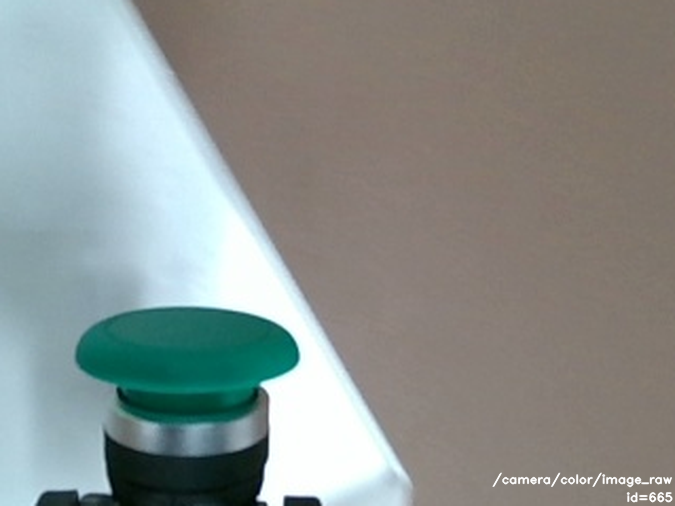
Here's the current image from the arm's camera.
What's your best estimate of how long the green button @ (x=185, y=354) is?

3.8 centimetres

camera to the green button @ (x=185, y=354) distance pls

13.8 centimetres

